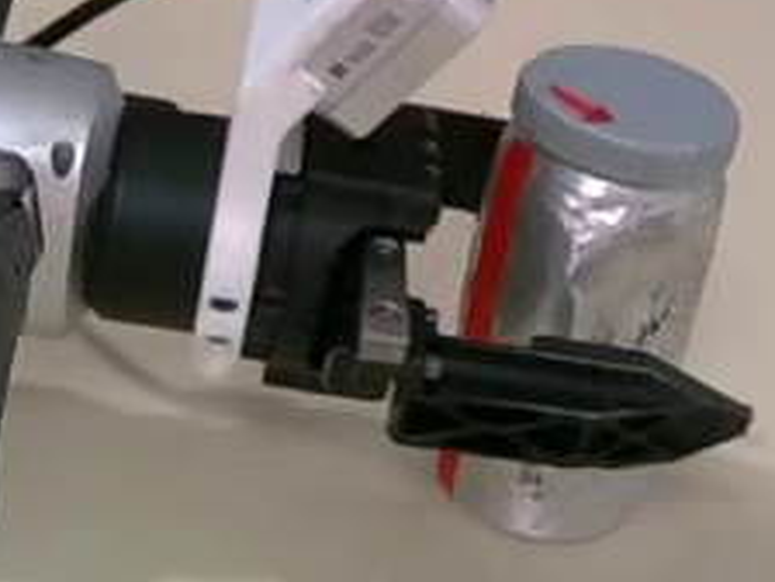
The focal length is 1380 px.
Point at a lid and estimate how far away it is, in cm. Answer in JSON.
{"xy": [627, 116], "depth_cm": 28.9}
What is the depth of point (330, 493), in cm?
32.6
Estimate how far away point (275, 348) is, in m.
0.290
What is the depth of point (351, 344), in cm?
27.8
